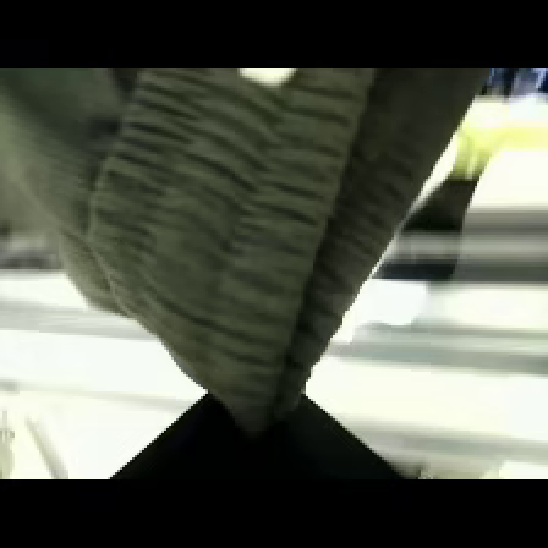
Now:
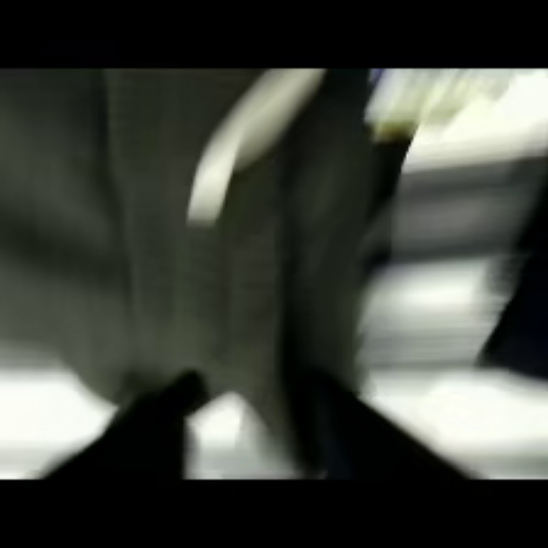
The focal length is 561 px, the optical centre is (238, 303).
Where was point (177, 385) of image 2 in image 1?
on the gripper
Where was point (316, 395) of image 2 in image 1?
on the gripper
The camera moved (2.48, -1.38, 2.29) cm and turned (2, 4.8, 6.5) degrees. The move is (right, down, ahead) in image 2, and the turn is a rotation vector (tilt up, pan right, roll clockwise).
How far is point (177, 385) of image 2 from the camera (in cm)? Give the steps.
Match in image 1: it moves with the camera, so can't triangulate
Depth ≈ 14.8 cm
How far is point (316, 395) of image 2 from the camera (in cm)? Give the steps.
Match in image 1: it moves with the camera, so can't triangulate
Depth ≈ 14.9 cm
